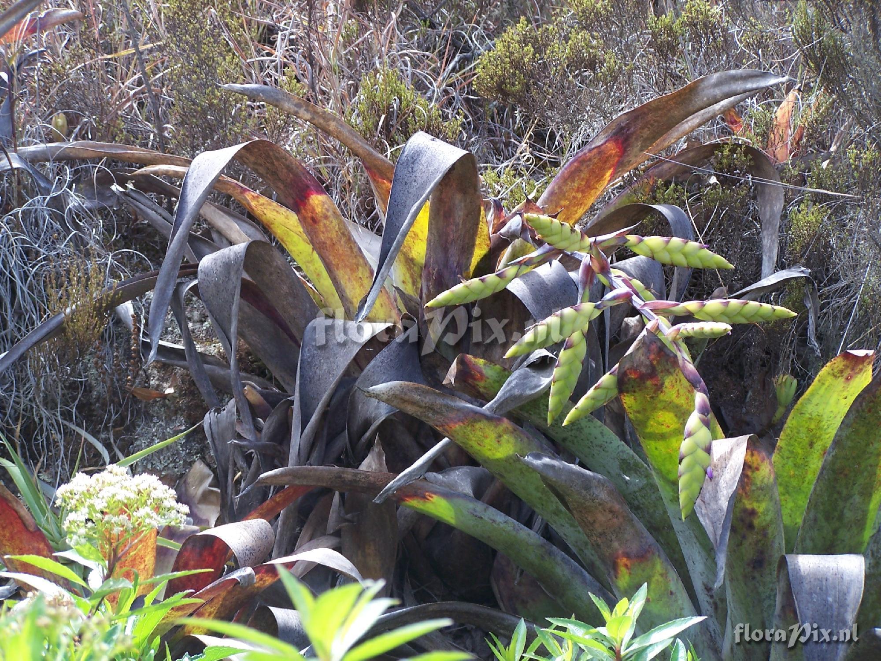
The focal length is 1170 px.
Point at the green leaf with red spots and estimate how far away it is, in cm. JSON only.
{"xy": [466, 521], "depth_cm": 116.2}
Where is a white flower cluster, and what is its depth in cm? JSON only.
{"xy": [115, 507], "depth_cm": 94.0}
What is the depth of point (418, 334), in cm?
138.1
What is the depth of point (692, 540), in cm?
113.0
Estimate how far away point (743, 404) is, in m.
1.653
